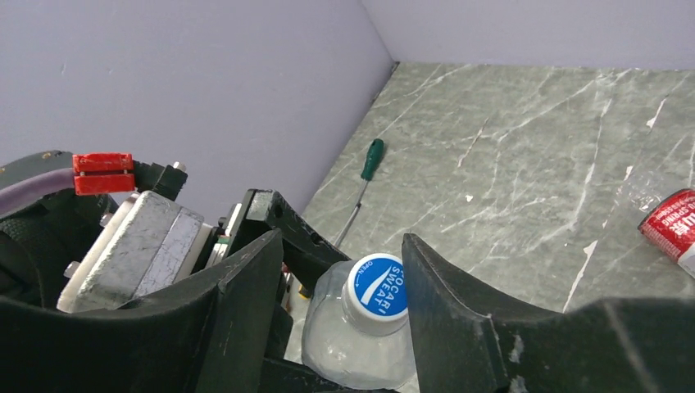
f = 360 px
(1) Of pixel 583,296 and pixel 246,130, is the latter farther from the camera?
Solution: yes
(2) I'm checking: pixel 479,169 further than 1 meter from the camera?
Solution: no
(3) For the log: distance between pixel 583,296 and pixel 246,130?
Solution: Taking depth into account, pixel 583,296 and pixel 246,130 are 0.579 meters apart.
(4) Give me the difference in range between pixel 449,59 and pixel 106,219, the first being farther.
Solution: The front-to-back separation from pixel 106,219 back to pixel 449,59 is 0.553 meters.
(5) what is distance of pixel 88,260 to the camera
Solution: Pixel 88,260 appears at a camera distance of 0.113 meters.
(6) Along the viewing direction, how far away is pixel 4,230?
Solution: The camera sees pixel 4,230 at a depth of 0.155 meters.
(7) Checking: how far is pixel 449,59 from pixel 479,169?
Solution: From pixel 449,59 to pixel 479,169 it is 0.287 meters.
